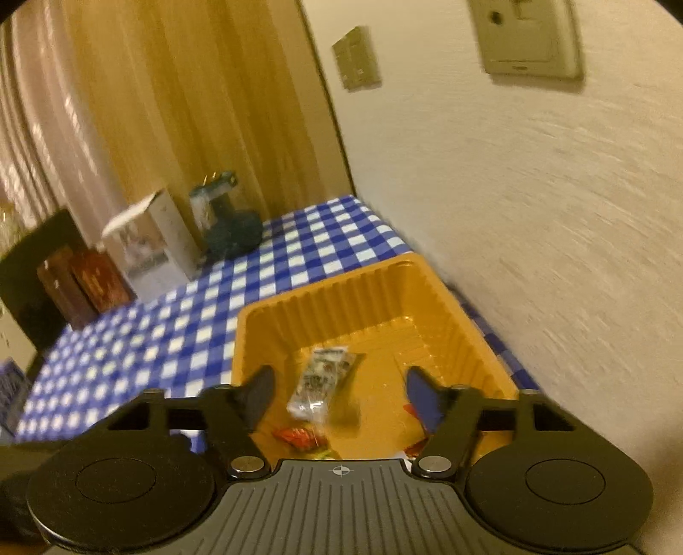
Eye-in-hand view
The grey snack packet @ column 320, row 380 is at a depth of 11.8 inches.
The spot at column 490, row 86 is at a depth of 6.8 inches.
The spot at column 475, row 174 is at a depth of 9.7 inches.
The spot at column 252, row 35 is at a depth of 19.0 inches.
